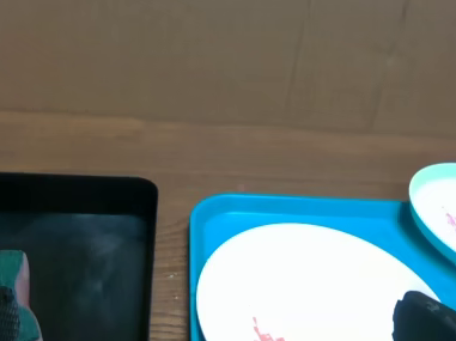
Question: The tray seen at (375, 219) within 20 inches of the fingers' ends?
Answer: yes

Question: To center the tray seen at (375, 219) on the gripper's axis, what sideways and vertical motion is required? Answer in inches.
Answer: 7.1 right / 6.3 down

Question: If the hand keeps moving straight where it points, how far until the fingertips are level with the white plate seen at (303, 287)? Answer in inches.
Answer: 6.9

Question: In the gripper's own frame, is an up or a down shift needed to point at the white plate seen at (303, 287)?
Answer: down

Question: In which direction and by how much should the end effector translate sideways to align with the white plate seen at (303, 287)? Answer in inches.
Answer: 3.1 right

